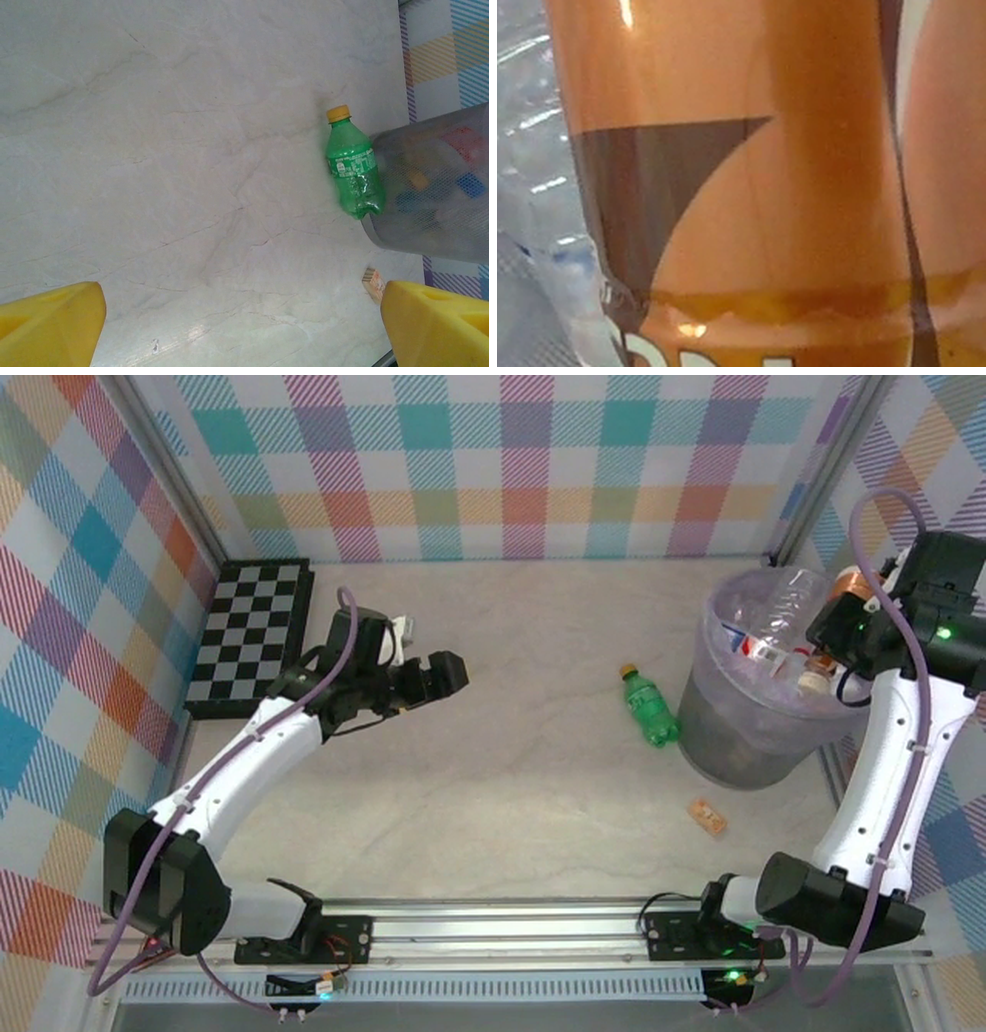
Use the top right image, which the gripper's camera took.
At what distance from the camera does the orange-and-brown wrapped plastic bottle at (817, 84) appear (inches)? The camera is 2.4 inches from the orange-and-brown wrapped plastic bottle at (817, 84).
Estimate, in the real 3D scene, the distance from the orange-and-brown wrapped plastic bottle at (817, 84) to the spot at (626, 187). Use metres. Estimated: 0.020 metres.
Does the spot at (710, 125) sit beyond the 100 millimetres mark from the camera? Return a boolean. False
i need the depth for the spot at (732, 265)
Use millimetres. The spot at (732, 265) sits about 65 millimetres away.
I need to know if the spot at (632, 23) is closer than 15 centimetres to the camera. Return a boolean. True
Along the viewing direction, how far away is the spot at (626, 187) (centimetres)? 6.9 centimetres, roughly.
